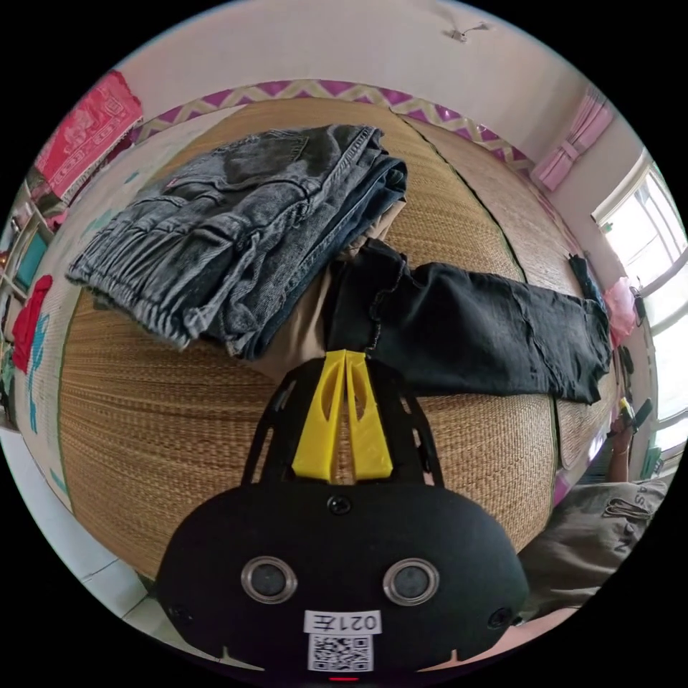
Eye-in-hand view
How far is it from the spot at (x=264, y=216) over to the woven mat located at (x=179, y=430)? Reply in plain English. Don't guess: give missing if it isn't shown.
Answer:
The vector from the spot at (x=264, y=216) to the woven mat located at (x=179, y=430) has a length of 0.242 metres.
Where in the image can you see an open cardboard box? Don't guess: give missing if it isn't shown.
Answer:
missing
